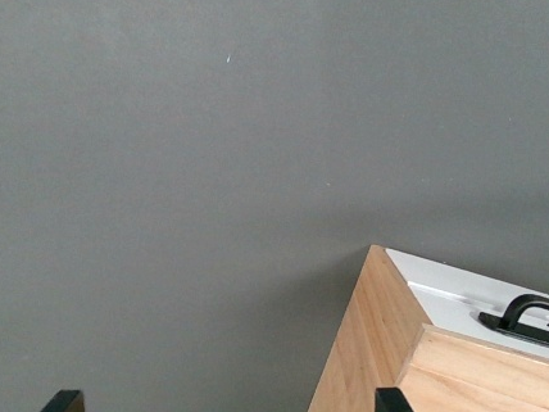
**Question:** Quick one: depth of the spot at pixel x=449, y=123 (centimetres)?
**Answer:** 53.0 centimetres.

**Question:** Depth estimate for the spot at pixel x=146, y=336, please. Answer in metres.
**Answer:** 0.587 metres.

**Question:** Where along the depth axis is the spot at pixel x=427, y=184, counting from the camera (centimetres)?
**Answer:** 54.5 centimetres.

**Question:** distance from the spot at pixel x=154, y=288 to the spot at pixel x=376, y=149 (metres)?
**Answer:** 0.295 metres.

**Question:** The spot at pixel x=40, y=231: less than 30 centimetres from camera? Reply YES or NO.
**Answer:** NO.

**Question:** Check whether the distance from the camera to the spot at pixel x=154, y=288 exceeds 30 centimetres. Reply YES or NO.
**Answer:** YES.

